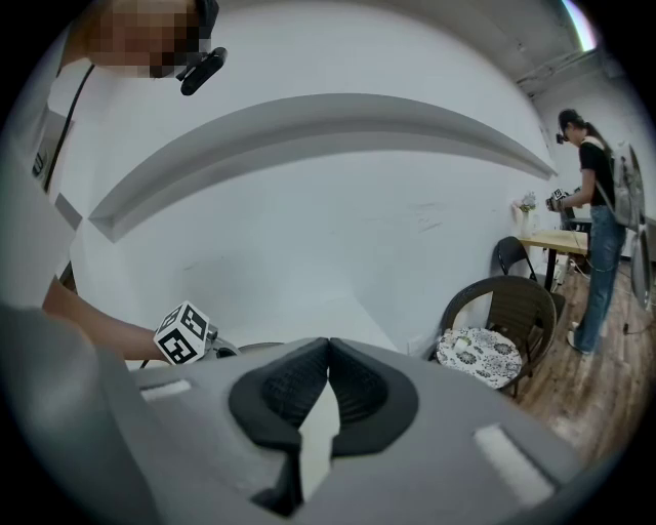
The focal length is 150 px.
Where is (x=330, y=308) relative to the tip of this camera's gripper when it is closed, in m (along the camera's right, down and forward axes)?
(0.011, 0.127, 0.462)

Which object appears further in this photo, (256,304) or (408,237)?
(408,237)

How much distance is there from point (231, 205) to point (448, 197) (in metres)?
0.999

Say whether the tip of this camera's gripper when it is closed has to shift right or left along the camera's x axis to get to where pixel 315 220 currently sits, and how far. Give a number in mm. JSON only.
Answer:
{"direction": "left", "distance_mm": 47}

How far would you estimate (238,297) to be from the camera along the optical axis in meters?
0.569

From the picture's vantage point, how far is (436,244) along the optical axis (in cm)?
66.5

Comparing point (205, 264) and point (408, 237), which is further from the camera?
point (408, 237)

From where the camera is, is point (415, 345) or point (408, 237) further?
point (415, 345)

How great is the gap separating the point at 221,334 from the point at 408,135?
122.5cm

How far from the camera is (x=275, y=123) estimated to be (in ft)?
1.484

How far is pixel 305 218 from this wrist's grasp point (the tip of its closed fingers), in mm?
512

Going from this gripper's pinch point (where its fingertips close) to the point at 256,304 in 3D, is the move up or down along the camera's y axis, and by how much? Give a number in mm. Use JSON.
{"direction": "down", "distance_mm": 125}

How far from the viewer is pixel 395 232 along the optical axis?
625 millimetres

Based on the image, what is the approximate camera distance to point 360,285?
63.5 cm

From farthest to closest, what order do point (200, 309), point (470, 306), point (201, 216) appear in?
point (470, 306) > point (200, 309) > point (201, 216)

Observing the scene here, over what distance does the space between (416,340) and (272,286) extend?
0.800 m

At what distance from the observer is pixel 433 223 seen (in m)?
0.648

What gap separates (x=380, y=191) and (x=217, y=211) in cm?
65.9

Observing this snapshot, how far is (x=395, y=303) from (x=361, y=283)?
0.667 feet

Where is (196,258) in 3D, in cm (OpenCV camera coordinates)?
(-54.8, -0.6, 52.2)

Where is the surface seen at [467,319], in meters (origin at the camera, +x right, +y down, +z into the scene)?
(0.811, 0.346, 0.694)

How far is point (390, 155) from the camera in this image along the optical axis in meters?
0.576

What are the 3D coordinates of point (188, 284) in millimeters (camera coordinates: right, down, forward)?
(-611, 105, 528)

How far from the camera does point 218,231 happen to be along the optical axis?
0.523 meters

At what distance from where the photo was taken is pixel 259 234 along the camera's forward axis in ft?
1.802

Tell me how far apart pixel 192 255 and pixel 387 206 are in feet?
2.766

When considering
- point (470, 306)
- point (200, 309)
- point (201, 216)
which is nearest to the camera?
point (201, 216)
